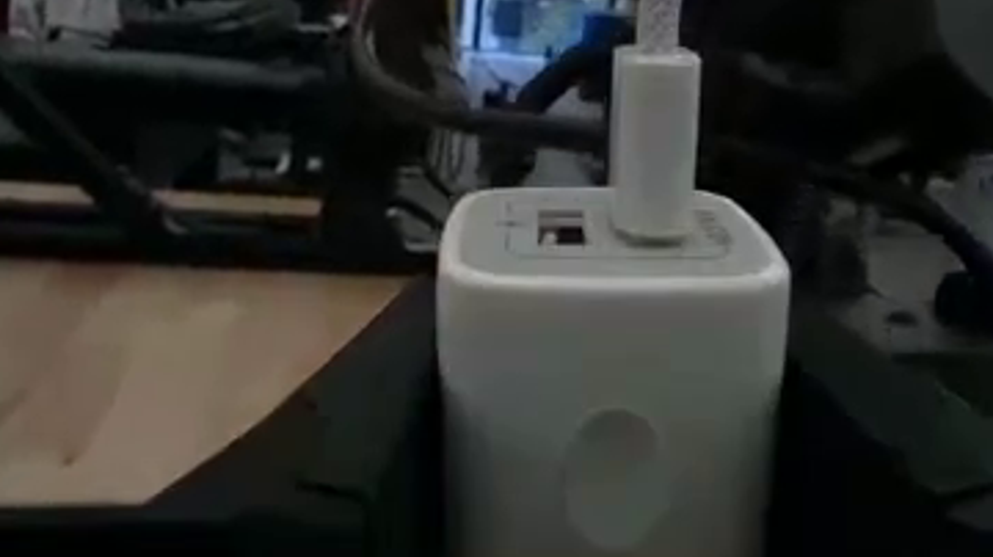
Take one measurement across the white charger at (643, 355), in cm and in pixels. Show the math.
True span ≈ 3.1 cm
Edges: (439, 355), (784, 355)
Span in pixels = 784 - 439 = 345 px
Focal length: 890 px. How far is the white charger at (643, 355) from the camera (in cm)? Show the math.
Depth = focal length × true span / span in pixels = 890 × 3.1 / 345 = 8.0 cm
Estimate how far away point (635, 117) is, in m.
0.085
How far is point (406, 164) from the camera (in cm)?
62.4
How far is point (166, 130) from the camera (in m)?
0.897
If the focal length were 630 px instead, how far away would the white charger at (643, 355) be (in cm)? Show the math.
Depth = focal length × true span / span in pixels = 630 × 3.1 / 345 = 5.7 cm
